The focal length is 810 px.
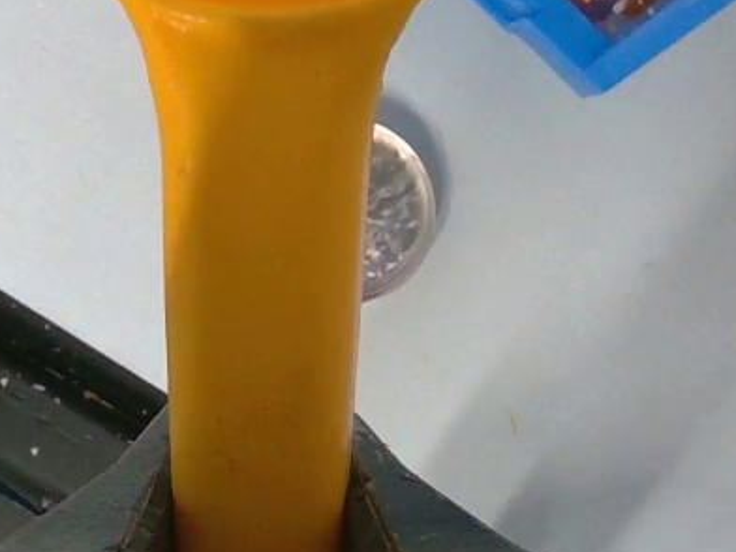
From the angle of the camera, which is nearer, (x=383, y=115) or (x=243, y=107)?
(x=243, y=107)

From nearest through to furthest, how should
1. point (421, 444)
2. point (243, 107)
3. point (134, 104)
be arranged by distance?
point (243, 107), point (134, 104), point (421, 444)

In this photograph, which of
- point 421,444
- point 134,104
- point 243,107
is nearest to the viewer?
point 243,107

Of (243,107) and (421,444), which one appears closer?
(243,107)

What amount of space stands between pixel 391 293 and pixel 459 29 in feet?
0.396

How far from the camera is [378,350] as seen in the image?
388 mm

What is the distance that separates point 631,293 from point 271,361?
1.050ft

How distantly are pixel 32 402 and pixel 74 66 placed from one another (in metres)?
0.165

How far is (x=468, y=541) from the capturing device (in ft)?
0.275

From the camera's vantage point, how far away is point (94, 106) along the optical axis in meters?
0.369

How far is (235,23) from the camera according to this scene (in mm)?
80

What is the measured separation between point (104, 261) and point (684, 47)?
0.276 meters

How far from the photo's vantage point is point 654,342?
0.390 metres

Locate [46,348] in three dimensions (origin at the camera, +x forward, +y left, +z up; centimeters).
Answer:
(39.0, 16.3, -3.6)

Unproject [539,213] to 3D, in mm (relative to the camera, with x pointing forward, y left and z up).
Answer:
(380, -76, 28)

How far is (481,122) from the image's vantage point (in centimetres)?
37.4

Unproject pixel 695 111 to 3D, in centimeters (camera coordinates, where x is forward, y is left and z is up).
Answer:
(37.6, -14.0, 7.1)

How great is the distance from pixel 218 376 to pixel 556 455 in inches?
12.99

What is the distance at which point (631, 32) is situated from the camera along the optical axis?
0.973ft

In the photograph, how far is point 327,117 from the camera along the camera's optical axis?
8.6 cm

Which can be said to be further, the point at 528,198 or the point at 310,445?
the point at 528,198

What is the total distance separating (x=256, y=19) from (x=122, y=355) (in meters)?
0.331

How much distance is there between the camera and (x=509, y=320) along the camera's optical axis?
1.270ft
